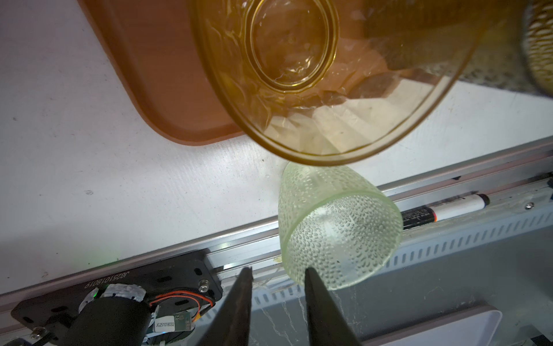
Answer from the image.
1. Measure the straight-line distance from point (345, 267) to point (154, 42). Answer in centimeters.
~18.2 cm
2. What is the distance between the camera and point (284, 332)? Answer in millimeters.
Close to 284 mm.
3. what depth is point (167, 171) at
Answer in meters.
Depth: 0.162 m.
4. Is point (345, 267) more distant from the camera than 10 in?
Nope
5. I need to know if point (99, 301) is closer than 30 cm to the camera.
Yep
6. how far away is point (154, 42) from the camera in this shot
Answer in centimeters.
Approximately 12.0 cm.
